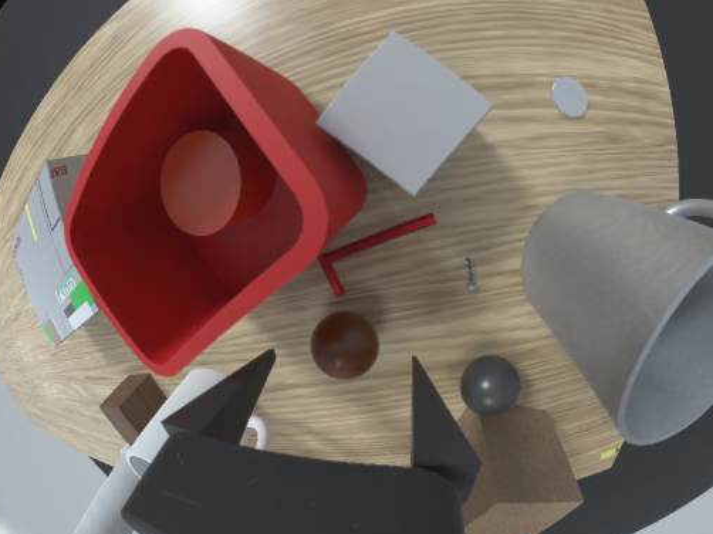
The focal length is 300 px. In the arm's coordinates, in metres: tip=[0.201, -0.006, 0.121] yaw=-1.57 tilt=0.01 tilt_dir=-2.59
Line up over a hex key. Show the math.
Hex key: at (365, 244)
Spot straight below the gripper: (349, 329)
Offset right in the image ~ 0.013 m
Offset up in the image ~ 0.057 m
Image right, in the arm's axes = (cos(yaw), sin(yaw)) = (cos(-1.57), sin(-1.57)) = (0.001, -1.000)
Image up, in the arm's axes = (-sin(yaw), cos(yaw)) = (1.000, 0.001)
Move = offset right * image right + offset up * image up = 0.013 * (0.001, -1.000) + 0.057 * (1.000, 0.001) = (0.057, -0.013) m
Goal = tip + move = (0.201, -0.006) + (0.057, -0.013) = (0.258, -0.019) m
Distance to move = sqrt(0.057**2 + (-0.013)**2) = 0.058 m
Lined up before moving (within 0.02 m)? 0.058 >= 0.02, so no
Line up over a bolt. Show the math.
Bolt: at (469, 274)
Spot straight below the gripper: (349, 329)
Offset right in the image ~ 0.070 m
Offset up in the image ~ 0.040 m
Image right, in the arm's axes = (cos(yaw), sin(yaw)) = (cos(-1.57), sin(-1.57)) = (0.001, -1.000)
Image up, in the arm's axes = (-sin(yaw), cos(yaw)) = (1.000, 0.001)
Move = offset right * image right + offset up * image up = 0.070 * (0.001, -1.000) + 0.040 * (1.000, 0.001) = (0.040, -0.070) m
Goal = tip + move = (0.201, -0.006) + (0.040, -0.070) = (0.241, -0.076) m
Distance to move = sqrt(0.040**2 + (-0.070)**2) = 0.081 m
Lined up before moving (within 0.02 m)? 0.081 >= 0.02, so no
